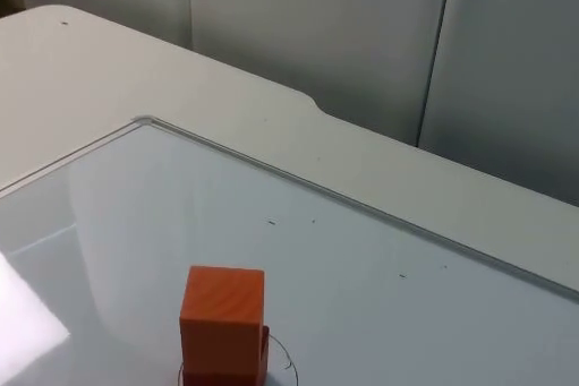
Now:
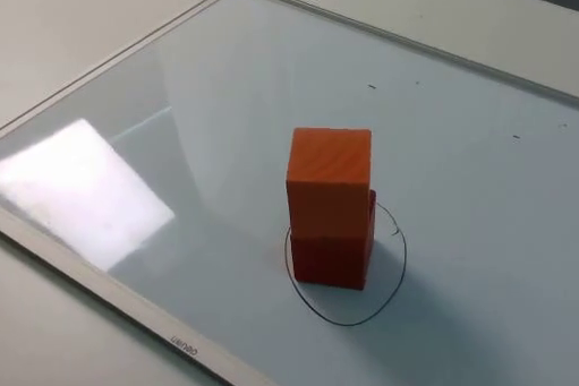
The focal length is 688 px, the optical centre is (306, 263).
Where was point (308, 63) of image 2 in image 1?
[212, 197]
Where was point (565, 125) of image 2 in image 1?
[446, 267]
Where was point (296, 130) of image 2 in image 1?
[192, 268]
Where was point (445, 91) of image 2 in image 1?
[339, 230]
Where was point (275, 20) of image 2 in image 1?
[183, 155]
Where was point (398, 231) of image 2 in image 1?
[291, 365]
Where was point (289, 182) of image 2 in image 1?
[182, 320]
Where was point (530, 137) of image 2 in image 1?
[415, 278]
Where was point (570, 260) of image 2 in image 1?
out of view
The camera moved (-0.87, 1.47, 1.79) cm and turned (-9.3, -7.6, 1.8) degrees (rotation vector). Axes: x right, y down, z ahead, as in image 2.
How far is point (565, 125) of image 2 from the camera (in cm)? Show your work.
Match in image 1: (446, 267)
Lens distortion: small
With the camera's turn undone = (446, 267) rotated by (9.3, 7.6, -1.8) degrees = (545, 146)
Disparity in y = 146 - 125 = 21 px
Pixels from centre = 146 - 263 = -117 px
Depth = (focal length * move down - pixels from centre * move ahead) / disparity = (688 * 1.47 - (-117) * 1.79) / 21 = (1011.36 - (-209.43)) / 21 = 1220.79 / 21 = 58.1 cm
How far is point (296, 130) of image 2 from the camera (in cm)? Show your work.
Match in image 1: (192, 268)
Lens distortion: small
With the camera's turn undone = (192, 268) rotated by (9.3, 7.6, -1.8) degrees = (282, 158)
Disparity in y = 158 - 130 = 28 px
Pixels from centre = 158 - 263 = -105 px
Depth = (focal length * move down - pixels from centre * move ahead) / disparity = (688 * 1.47 - (-105) * 1.79) / 28 = (1011.36 - (-187.95)) / 28 = 1199.31 / 28 = 42.8 cm
